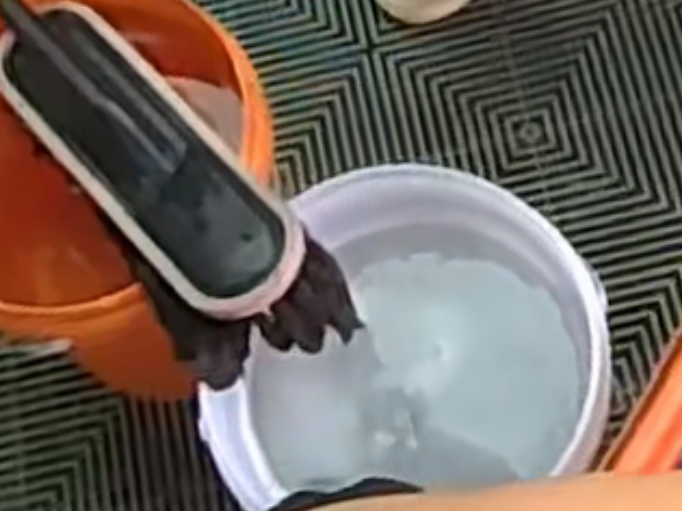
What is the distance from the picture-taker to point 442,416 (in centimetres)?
119.8

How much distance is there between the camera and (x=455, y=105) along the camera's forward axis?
153.5 centimetres

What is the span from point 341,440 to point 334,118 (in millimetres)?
450

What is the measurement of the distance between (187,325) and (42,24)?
11.14 inches

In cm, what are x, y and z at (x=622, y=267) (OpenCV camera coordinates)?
(26.7, 1.1, 145.0)

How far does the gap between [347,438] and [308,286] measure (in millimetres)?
144

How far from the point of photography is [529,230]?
116.6cm

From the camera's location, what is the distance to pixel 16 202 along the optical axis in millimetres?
1371

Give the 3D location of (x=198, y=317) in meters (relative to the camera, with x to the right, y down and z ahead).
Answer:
(-0.103, 0.044, 1.120)

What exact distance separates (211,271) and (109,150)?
128 mm

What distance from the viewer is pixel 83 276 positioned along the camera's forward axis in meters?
1.44

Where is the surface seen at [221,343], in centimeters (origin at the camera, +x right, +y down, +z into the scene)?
(-8.7, 6.3, 113.1)

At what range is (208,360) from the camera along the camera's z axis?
1.14 meters

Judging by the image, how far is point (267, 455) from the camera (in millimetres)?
1187

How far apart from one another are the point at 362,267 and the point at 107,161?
0.21 m

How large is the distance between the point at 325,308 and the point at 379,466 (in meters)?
0.15

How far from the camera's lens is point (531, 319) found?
118.5 cm

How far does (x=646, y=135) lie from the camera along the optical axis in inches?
58.56
